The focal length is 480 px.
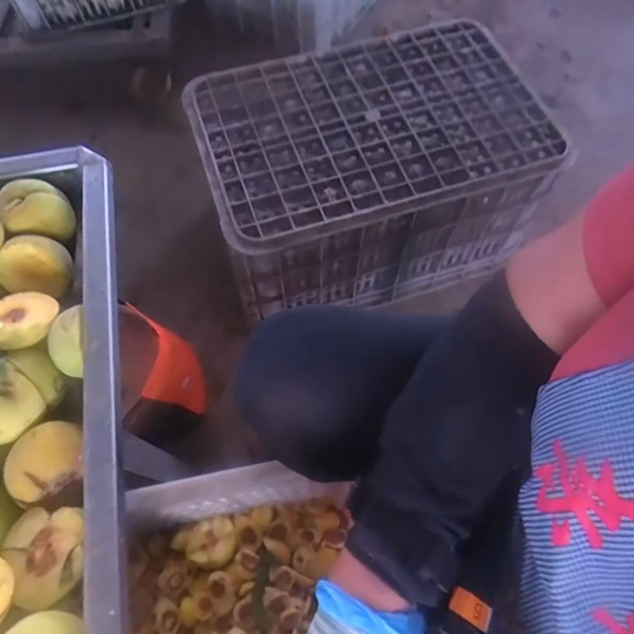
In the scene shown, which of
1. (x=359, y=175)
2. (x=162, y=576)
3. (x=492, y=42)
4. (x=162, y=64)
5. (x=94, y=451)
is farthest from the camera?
(x=162, y=64)

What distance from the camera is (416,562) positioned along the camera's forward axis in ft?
0.879

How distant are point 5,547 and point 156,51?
1.041 m

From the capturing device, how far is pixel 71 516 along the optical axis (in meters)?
0.330

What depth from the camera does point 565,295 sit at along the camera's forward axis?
0.256 meters

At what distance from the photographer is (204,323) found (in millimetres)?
933

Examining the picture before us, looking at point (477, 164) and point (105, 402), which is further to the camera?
point (477, 164)

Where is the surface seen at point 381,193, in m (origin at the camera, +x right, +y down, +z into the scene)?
(0.093, -0.179, 0.695)

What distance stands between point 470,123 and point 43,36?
87.4cm

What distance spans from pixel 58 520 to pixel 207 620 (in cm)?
32.9

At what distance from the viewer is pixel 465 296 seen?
1.023 metres

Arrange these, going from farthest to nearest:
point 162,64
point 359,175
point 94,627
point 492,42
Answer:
point 162,64 > point 492,42 > point 359,175 > point 94,627

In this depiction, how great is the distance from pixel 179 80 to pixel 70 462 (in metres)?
1.006

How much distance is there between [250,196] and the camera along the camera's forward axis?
69.6 cm

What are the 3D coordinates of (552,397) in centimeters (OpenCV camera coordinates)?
(12.5, 4.3, 25.6)

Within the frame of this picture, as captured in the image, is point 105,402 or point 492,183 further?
point 492,183

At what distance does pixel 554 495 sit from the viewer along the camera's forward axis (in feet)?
0.771

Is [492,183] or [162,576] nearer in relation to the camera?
[162,576]

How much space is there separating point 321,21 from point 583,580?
1.255 meters

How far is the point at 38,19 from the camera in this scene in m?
0.950

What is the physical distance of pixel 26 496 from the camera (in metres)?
0.336

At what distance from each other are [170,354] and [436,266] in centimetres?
53.5

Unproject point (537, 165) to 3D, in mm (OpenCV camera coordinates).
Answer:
(337, -231, 734)
